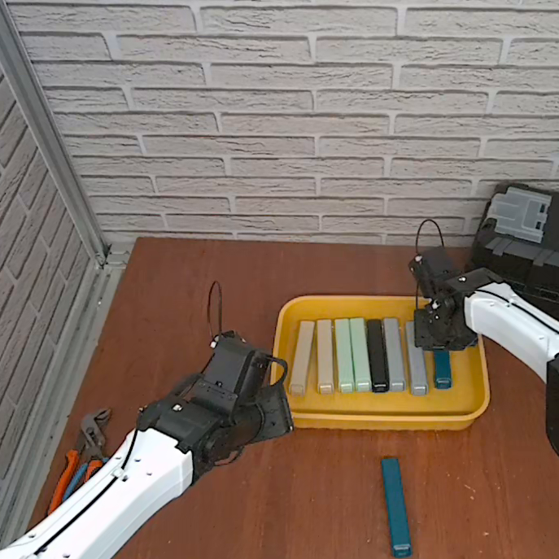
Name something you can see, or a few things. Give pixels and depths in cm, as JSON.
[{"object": "beige folding pruner outer", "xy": [304, 335], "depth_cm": 105.7}, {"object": "black folding pruner", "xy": [374, 332], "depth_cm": 106.2}]
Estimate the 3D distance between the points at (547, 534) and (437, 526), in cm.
16.0
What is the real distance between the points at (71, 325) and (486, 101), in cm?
88.8
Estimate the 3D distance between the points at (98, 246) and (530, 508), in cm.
97.5
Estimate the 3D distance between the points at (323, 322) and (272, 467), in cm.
27.5
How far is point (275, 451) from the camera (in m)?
0.95
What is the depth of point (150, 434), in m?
0.56
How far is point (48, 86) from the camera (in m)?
0.99
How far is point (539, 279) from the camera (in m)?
1.00
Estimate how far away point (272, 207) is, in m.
1.19
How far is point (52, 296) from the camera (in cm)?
109.4
